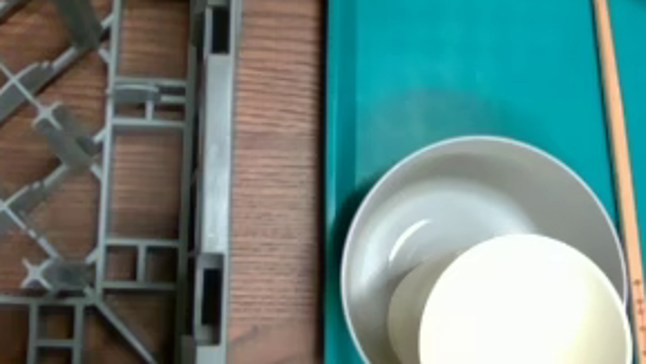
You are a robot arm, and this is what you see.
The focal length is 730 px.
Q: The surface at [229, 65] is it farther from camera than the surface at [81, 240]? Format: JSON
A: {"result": false}
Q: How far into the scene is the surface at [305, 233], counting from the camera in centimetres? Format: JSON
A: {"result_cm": 33.8}
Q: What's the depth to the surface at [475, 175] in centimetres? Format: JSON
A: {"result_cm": 32.7}
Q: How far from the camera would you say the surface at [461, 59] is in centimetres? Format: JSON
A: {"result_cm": 36.1}
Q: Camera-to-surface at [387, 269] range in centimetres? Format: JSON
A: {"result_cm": 33.7}
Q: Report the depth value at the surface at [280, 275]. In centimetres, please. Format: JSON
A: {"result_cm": 33.4}
